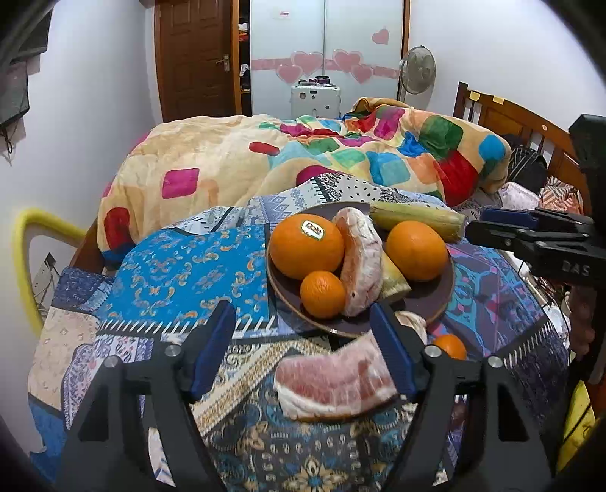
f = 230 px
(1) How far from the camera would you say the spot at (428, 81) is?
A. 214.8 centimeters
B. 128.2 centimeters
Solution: B. 128.2 centimeters
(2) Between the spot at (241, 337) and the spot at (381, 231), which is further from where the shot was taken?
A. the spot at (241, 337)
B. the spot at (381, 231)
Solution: B. the spot at (381, 231)
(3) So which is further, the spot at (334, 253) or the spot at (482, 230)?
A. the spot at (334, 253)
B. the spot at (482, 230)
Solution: A. the spot at (334, 253)
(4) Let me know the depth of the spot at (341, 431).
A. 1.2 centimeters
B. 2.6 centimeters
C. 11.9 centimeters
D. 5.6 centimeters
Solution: C. 11.9 centimeters
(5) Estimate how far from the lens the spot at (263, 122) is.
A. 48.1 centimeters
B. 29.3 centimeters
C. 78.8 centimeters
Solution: C. 78.8 centimeters
